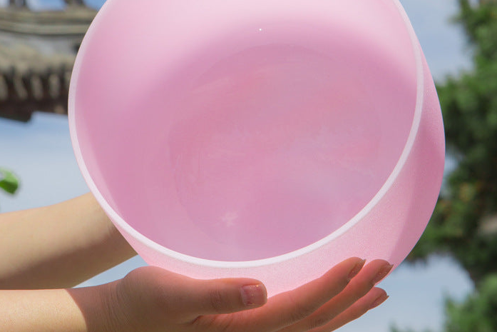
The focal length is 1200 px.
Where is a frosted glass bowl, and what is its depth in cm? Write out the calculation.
Pixel: (257, 110)
Endpoints: (88, 30), (436, 195)
Size in the image = √((436 - 88)² + (195 - 30)²) = 385 px
Actual size ≈ 23.5 cm
Distance from the camera = focal length · actual size / size in the image = 1200 · 23.5 / 385 = 73.2 cm
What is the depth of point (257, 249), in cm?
72.5
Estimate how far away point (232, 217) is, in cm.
73.8
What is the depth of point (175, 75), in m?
0.747
